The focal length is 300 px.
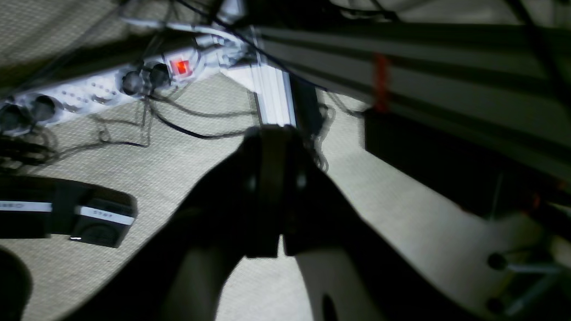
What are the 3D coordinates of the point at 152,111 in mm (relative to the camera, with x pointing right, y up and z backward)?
(-246, 90, -534)

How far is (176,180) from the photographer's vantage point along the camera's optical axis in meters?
0.619

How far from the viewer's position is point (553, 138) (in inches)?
6.33

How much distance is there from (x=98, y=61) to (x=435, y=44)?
1.520 ft

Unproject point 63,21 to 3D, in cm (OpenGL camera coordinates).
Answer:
(-33.2, 20.9, -41.9)

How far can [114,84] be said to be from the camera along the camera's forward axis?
17.17 inches

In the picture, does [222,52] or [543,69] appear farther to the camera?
[222,52]

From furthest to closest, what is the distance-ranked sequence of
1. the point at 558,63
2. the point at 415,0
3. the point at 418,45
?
the point at 415,0, the point at 418,45, the point at 558,63

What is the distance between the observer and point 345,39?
0.283 metres

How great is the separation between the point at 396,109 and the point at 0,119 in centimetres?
52.8

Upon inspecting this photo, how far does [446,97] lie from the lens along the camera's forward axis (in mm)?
208

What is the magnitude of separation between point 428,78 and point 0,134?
1.836ft

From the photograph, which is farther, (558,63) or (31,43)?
(31,43)

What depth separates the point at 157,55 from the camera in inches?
17.67

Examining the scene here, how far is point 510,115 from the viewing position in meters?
0.176

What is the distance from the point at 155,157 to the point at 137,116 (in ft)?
0.311

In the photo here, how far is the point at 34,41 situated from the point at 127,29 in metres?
0.133

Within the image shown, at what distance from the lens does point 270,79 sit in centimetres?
54.7

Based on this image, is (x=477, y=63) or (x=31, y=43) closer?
(x=477, y=63)

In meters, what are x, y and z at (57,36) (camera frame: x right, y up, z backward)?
(-0.345, 0.187, -0.423)

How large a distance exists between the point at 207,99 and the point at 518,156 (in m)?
0.501

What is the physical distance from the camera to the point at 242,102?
23.70 inches

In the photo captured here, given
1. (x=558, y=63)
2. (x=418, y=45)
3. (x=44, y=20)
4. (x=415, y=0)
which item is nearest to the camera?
(x=558, y=63)
